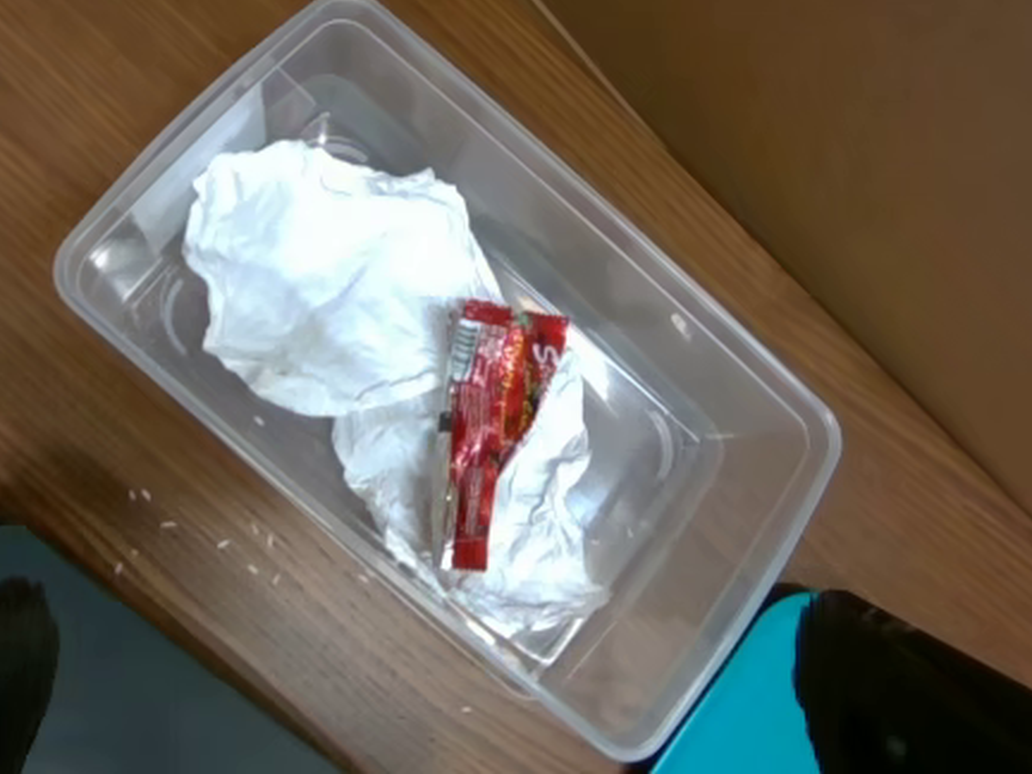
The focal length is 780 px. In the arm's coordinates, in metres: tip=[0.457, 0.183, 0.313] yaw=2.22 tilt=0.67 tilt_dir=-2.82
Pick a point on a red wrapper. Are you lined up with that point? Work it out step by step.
Red wrapper: at (510, 342)
Going straight down, the gripper lands at: (272, 512)
Offset right in the image ≈ 0.115 m
Offset up in the image ≈ 0.087 m
Image right, in the arm's axes = (cos(yaw), sin(yaw)) = (cos(2.22), sin(2.22)) = (-0.605, 0.797)
Image up, in the arm's axes = (-sin(yaw), cos(yaw)) = (-0.797, -0.605)
Move = offset right × image right + offset up × image up = 0.115 × (-0.605, 0.797) + 0.087 × (-0.797, -0.605) = (-0.139, 0.039) m
Goal = tip + move = (0.457, 0.183) + (-0.139, 0.039) = (0.318, 0.222) m
Length of the move = √((-0.139)² + 0.039²) = 0.144 m
Lined up (within 0.02 m)? 0.144 ≥ 0.02, so no
